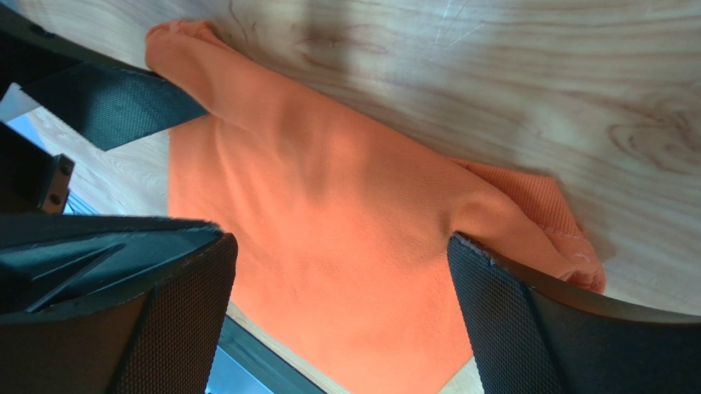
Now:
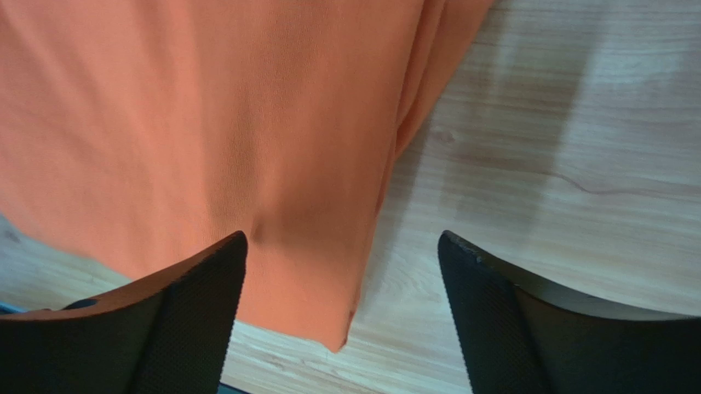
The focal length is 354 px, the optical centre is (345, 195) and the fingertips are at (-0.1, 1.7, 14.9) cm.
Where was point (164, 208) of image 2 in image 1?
[289, 299]
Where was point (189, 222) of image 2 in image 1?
[306, 316]
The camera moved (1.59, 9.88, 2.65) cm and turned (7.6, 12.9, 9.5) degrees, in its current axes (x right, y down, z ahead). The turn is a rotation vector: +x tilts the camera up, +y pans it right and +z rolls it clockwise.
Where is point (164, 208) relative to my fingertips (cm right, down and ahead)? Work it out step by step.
Match in image 1: (289, 299)
Lens distortion: small
Without the rotation = (289, 299) rotated by (-7.6, -12.9, -9.5) degrees = (222, 377)
Shift in y = 377 - 208 = 169 px
Pixels from centre = 377 - 195 = 182 px
Depth = (focal length * move down - pixels from centre * move ahead) / shift = (354 * 9.88 - 182 * 2.65) / 169 = (3497.52 - 482.3) / 169 = 3015.22 / 169 = 17.8 cm
Right of the camera = (x - centre x) * depth / focal length = (164 - 345) * 17.8 / 354 = -9.1 cm
Down from the camera = (y - centre y) * depth / focal length = (208 - 195) * 17.8 / 354 = 0.7 cm
Offset = (right, down, depth) - fingertips = (-9.1, 0.7, 17.8) - (-0.1, 1.7, 14.9) = (-9.0, -1.0, 2.9) cm
Is that point where the fingertips would close? no
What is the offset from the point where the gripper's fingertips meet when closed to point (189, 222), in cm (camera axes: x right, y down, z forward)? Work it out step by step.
Match in image 1: (306, 316)
Lens distortion: small
Without the rotation = (306, 316) rotated by (-7.6, -12.9, -9.5) degrees = (245, 391)
Shift in y = 391 - 222 = 169 px
Pixels from centre = 391 - 195 = 196 px
Depth = (focal length * move down - pixels from centre * move ahead) / shift = (354 * 9.88 - 196 * 2.65) / 169 = (3497.52 - 519.4) / 169 = 2978.12 / 169 = 17.6 cm
Right of the camera = (x - centre x) * depth / focal length = (189 - 345) * 17.6 / 354 = -7.8 cm
Down from the camera = (y - centre y) * depth / focal length = (222 - 195) * 17.6 / 354 = 1.3 cm
Offset = (right, down, depth) - fingertips = (-7.8, 1.3, 17.6) - (-0.1, 1.7, 14.9) = (-7.7, -0.4, 2.7) cm
Is that point where the fingertips would close? no
